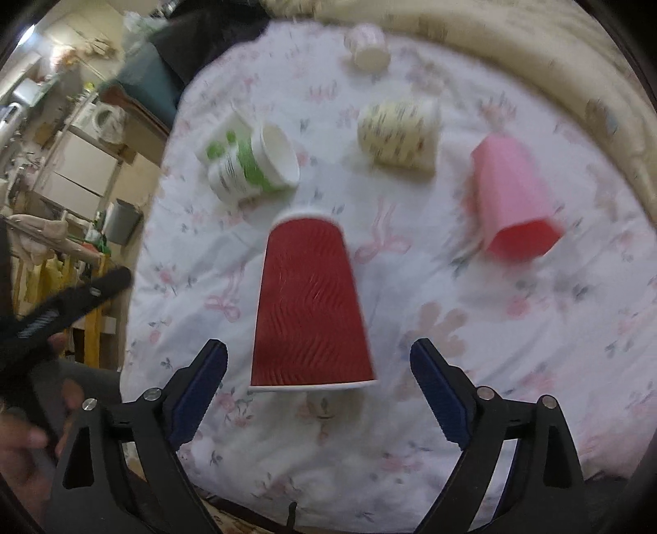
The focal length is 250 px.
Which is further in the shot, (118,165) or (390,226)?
(118,165)

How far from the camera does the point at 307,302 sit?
5.98 inches

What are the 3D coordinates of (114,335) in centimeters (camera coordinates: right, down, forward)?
(-122.6, 37.5, 112.1)

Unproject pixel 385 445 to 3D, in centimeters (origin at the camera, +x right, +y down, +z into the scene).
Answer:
(5.1, 13.0, 15.3)

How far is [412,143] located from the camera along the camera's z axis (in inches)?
7.03

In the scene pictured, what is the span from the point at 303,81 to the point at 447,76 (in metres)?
0.223

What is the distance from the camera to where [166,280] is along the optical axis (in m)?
0.295

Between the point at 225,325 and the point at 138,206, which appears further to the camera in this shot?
the point at 138,206

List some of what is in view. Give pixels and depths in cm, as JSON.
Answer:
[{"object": "red cup", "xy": [310, 303], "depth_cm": 15.2}, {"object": "flowery blanket", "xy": [411, 431], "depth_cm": 15.3}, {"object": "pink cup", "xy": [513, 201], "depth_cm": 13.0}]

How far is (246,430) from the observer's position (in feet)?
0.643

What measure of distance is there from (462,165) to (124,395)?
482mm

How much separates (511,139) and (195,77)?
67.3 centimetres

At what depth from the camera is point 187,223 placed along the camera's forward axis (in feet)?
1.005

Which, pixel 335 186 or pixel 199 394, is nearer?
pixel 199 394

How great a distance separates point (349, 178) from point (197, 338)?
232mm

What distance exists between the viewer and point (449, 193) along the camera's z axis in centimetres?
20.3

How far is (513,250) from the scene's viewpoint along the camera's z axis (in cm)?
15.1

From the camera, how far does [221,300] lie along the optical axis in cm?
25.3
